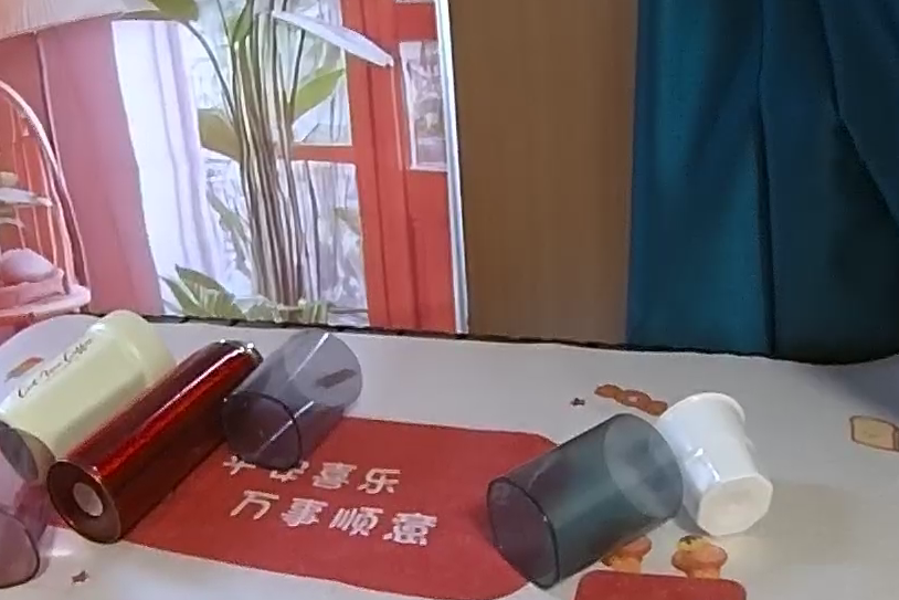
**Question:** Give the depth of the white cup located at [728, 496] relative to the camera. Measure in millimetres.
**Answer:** The white cup located at [728, 496] sits about 441 millimetres away.

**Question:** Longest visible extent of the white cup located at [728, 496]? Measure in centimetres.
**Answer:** 8.5 centimetres.

